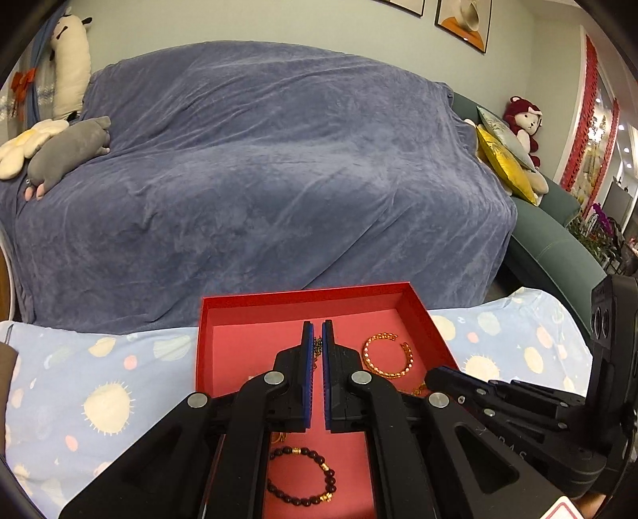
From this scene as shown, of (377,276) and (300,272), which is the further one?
(377,276)

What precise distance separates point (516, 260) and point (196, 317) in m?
1.29

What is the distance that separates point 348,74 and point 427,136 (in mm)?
474

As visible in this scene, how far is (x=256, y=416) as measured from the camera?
2.38 inches

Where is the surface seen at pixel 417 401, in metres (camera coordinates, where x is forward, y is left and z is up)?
(0.073, -0.034, -0.046)

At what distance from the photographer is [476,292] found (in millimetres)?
873

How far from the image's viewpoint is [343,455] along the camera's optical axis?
0.18 meters

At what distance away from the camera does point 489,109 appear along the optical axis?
1266mm

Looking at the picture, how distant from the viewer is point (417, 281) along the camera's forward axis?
0.80 meters

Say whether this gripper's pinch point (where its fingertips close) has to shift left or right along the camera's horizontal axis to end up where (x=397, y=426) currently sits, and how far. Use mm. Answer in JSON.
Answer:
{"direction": "right", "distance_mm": 22}

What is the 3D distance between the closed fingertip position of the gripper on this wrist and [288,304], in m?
0.14

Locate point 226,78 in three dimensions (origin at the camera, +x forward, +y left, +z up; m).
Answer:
(0.714, 0.374, 0.752)

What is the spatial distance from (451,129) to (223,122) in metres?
1.13

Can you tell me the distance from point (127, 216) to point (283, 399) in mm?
684

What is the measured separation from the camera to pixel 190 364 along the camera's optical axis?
22.0cm

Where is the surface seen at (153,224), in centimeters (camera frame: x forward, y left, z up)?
(53.5, 43.8, 11.6)

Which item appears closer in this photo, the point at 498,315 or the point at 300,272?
the point at 498,315

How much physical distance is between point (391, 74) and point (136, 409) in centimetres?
151.0

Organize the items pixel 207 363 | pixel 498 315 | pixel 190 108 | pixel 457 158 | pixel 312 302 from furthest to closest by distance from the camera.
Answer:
pixel 457 158 > pixel 190 108 > pixel 498 315 > pixel 312 302 > pixel 207 363

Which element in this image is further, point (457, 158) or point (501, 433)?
point (457, 158)

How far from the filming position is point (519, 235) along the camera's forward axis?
837mm

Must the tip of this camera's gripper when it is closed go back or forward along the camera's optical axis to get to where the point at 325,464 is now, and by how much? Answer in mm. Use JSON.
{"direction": "forward", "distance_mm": 36}

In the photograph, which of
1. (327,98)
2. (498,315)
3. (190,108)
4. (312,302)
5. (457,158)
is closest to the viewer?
(312,302)

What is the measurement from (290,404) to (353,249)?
65.9 cm

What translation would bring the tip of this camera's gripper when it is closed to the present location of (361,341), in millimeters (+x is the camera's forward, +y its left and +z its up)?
(146, -48, -50)

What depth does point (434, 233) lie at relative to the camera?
2.474ft

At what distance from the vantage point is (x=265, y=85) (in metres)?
0.77
